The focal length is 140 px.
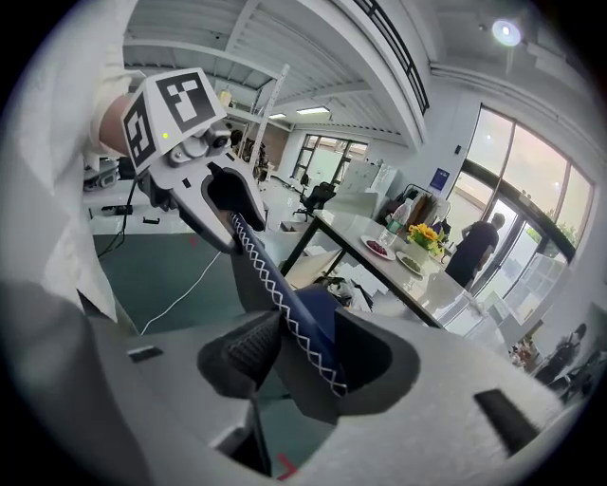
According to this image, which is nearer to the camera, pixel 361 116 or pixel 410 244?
pixel 410 244

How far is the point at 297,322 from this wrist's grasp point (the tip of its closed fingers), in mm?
18

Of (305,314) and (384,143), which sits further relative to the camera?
(384,143)

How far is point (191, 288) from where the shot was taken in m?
0.807

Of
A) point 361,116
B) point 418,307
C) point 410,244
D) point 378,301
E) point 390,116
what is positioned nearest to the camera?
point 418,307

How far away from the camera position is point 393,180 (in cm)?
279.1

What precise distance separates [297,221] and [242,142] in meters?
2.037

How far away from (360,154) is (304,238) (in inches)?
175.51

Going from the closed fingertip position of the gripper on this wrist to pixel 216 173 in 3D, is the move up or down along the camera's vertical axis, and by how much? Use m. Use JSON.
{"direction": "up", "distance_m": 0.134}

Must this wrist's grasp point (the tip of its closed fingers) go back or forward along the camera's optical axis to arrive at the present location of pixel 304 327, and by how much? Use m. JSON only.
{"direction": "back", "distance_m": 0.020}

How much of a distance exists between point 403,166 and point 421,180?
569 millimetres

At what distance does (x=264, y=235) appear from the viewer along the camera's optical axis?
1704 millimetres

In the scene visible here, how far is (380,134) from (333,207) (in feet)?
8.079

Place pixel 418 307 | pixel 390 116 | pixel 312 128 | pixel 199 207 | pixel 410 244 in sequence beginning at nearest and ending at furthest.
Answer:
pixel 199 207 < pixel 418 307 < pixel 410 244 < pixel 390 116 < pixel 312 128

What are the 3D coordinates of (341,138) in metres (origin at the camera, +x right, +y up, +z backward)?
(1.215, 3.420, -4.156)

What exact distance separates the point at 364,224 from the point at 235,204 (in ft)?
2.497

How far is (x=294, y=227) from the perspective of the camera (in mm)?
2586

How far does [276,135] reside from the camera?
17.070 ft

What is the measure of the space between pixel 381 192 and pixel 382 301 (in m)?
2.475

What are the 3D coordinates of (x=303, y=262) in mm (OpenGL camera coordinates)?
(-22, -181, -1124)

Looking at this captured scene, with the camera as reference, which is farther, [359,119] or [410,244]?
[359,119]

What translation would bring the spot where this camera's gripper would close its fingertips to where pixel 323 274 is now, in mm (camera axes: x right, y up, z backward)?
(192, -306, -1325)

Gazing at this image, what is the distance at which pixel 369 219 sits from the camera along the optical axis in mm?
1004

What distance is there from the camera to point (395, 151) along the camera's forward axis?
9.577 ft

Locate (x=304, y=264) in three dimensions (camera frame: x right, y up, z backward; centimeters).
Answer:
(-0.7, -20.3, -116.3)

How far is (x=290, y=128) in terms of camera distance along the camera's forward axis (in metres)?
5.315

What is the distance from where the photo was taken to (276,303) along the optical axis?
3.97 inches
